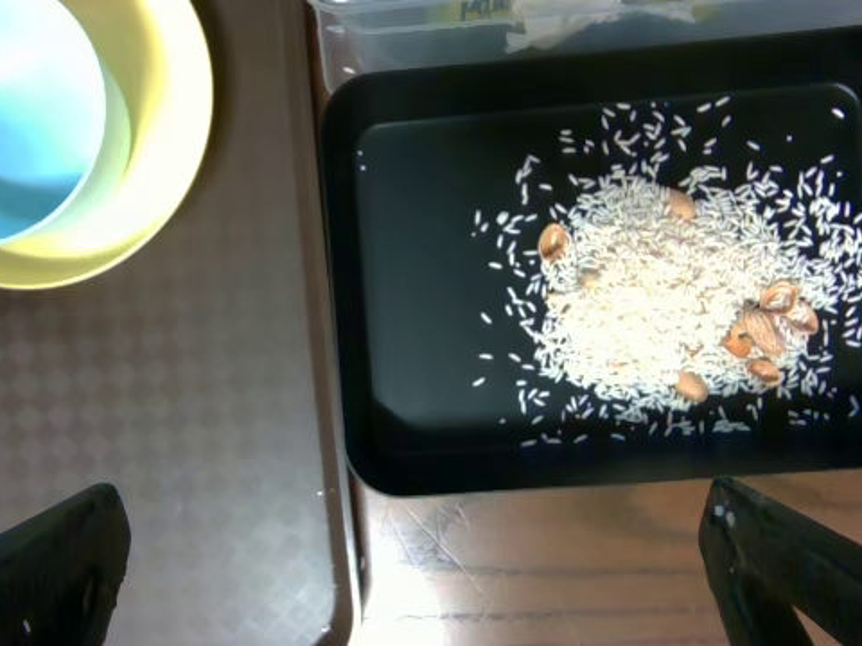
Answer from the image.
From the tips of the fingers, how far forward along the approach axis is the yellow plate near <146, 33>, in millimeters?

243 mm

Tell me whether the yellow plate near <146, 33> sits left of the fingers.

yes

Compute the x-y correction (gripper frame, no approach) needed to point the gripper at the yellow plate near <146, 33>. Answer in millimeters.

127 mm left, 82 mm up

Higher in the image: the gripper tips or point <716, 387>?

point <716, 387>

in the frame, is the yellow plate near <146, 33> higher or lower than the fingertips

higher

